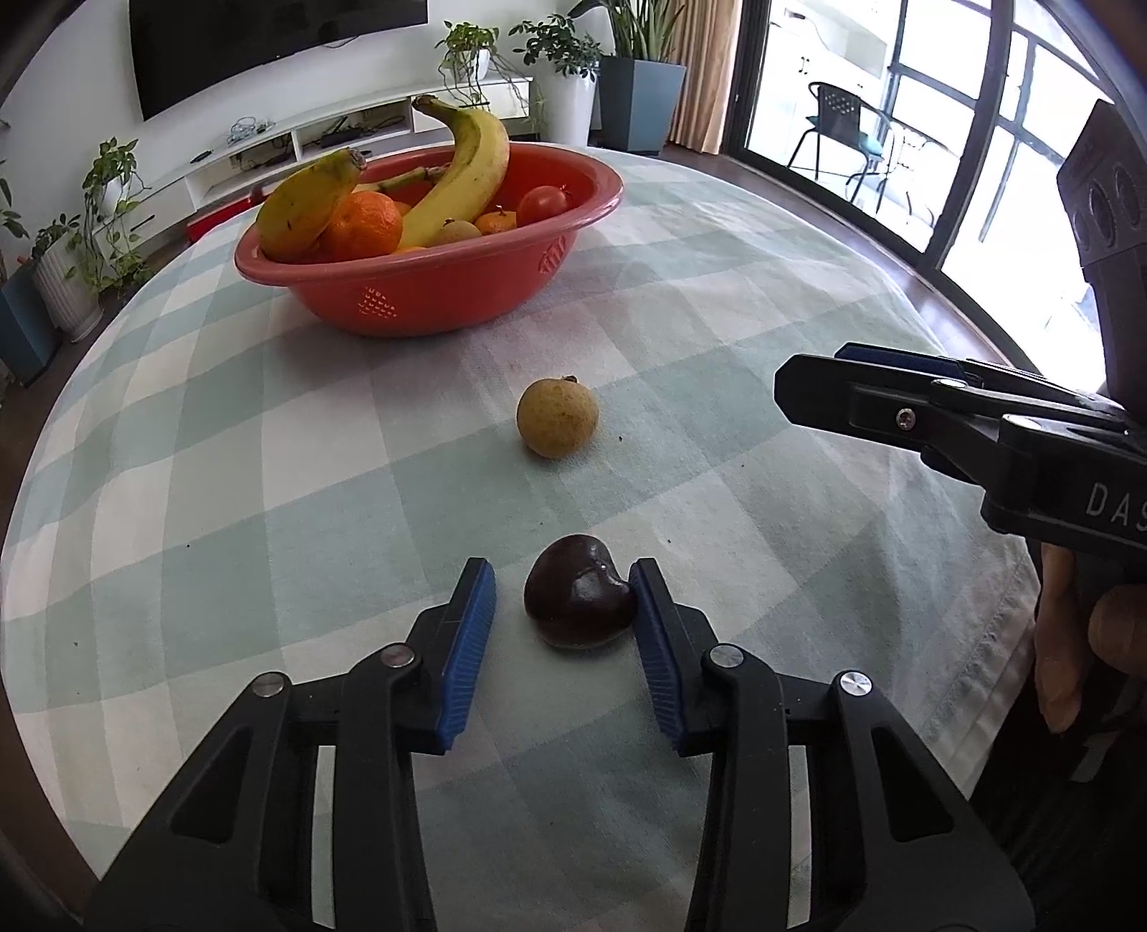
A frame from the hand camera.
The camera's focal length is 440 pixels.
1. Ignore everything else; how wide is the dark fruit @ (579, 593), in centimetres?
2.6 cm
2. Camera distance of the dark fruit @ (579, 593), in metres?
0.106 m
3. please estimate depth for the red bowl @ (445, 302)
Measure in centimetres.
16.1 cm
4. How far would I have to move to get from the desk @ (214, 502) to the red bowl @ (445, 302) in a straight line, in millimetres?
123 mm
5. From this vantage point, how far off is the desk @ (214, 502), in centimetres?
13.5 cm
